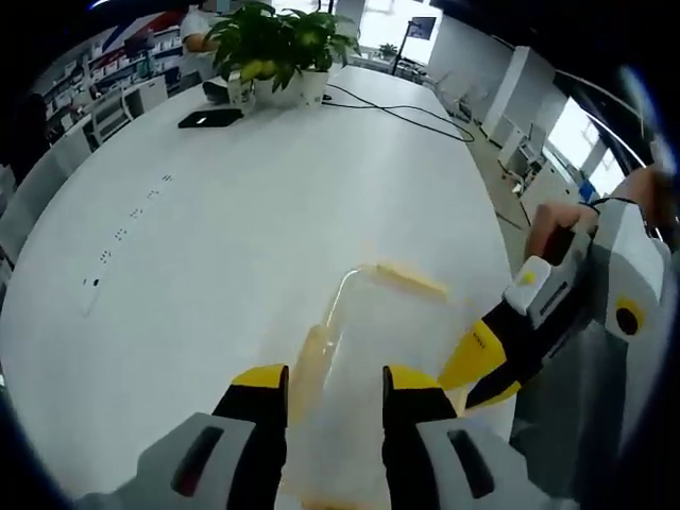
Q1. Depth of the spot at pixel column 295, row 135 from the viewer?
(A) 127.5 cm
(B) 70.8 cm
(C) 39.3 cm
A1. C

Q2. How far is the spot at pixel column 373, row 153 from me, looking through this camera?
(A) 23.2 cm
(B) 39.3 cm
(C) 13.7 cm
A2. B

Q3. I need the actual distance from the spot at pixel column 295, row 135 to the spot at pixel column 356, row 354, not the on-screen one.
(A) 21.3 cm
(B) 40.5 cm
A3. B

Q4. Could you estimate how far the spot at pixel column 439, row 305 is from the camera?
(A) 43.8 cm
(B) 13.2 cm
(C) 24.0 cm
A4. C

